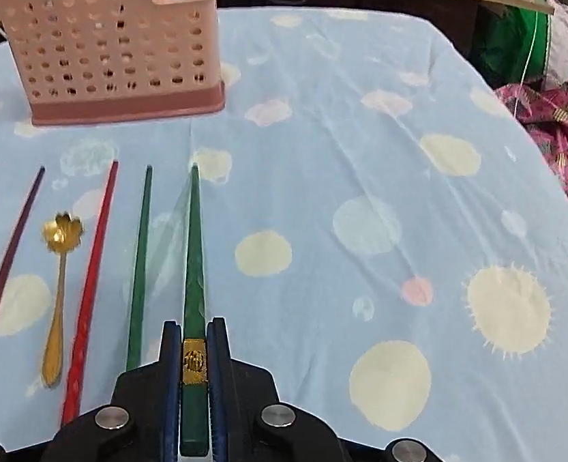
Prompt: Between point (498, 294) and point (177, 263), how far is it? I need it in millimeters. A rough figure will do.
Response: 200 millimetres.

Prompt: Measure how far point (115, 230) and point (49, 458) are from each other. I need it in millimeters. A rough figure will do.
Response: 222 millimetres.

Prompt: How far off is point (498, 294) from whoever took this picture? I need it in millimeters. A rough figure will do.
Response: 239 millimetres.

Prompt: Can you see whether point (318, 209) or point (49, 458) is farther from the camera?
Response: Point (318, 209).

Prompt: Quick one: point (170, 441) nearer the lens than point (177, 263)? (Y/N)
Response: Y.

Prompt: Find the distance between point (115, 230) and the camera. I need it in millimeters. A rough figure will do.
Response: 261 millimetres.

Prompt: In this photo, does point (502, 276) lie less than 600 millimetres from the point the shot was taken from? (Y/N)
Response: Y.

